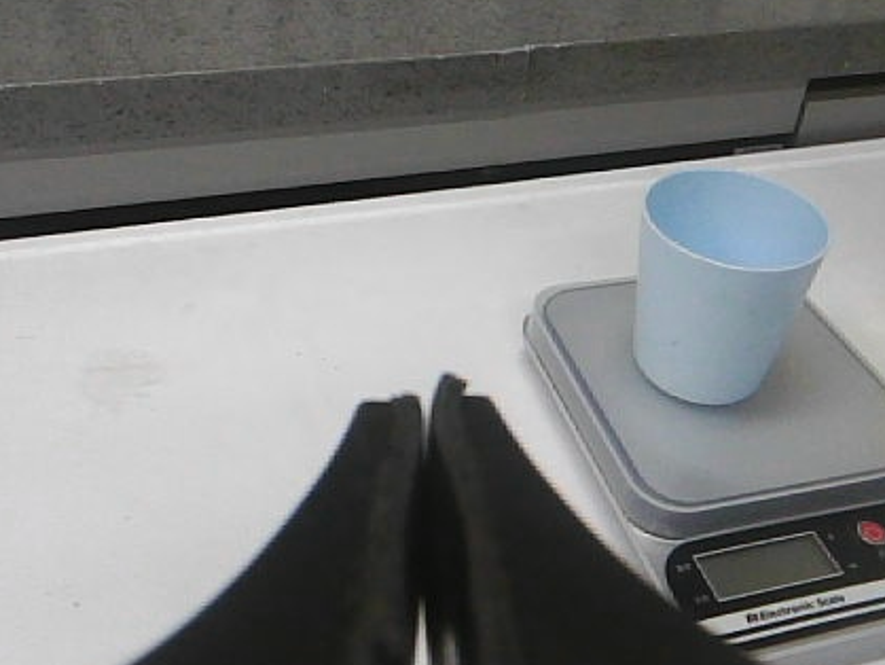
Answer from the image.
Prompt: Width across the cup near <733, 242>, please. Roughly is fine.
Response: Looks like 0.06 metres.

